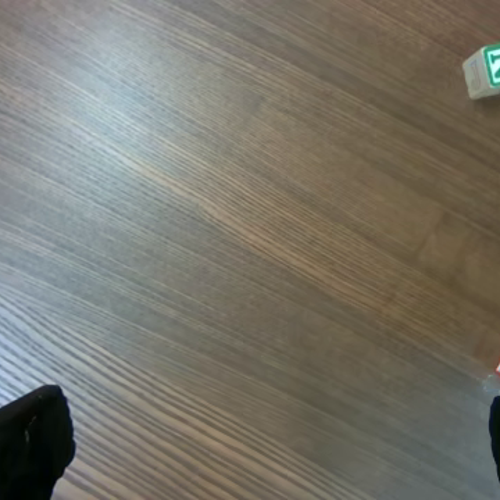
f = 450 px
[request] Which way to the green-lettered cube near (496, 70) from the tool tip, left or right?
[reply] right
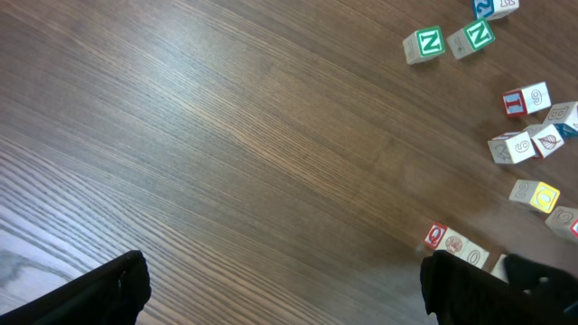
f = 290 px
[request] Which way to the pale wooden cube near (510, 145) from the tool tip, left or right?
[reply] right
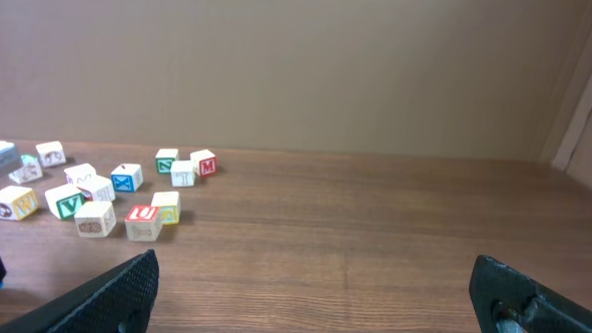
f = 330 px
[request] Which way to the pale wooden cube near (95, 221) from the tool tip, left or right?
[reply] left
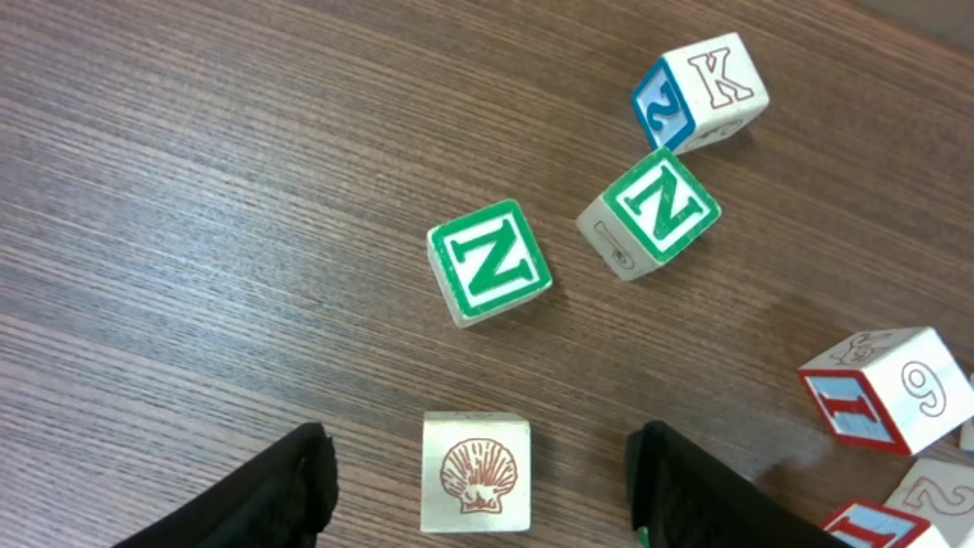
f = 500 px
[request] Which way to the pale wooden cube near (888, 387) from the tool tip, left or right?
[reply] right
